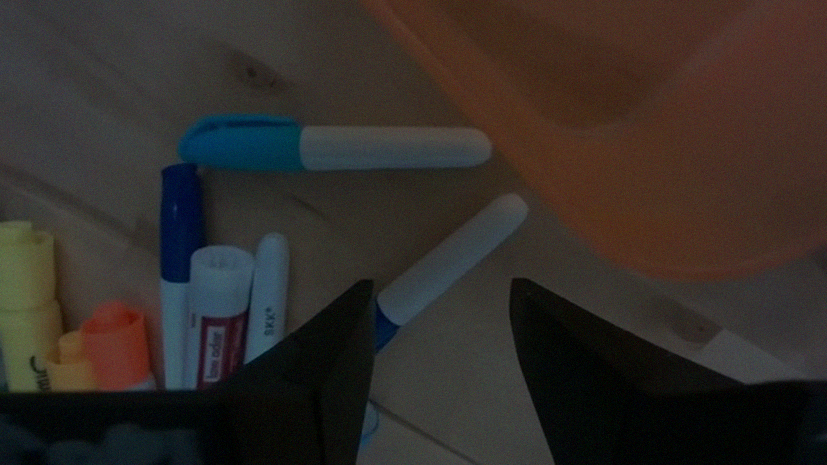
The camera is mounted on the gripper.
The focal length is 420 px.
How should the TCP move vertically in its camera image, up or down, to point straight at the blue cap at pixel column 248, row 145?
Up

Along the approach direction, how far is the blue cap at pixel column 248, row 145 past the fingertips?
~2cm

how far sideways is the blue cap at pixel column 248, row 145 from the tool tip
Left by 6cm

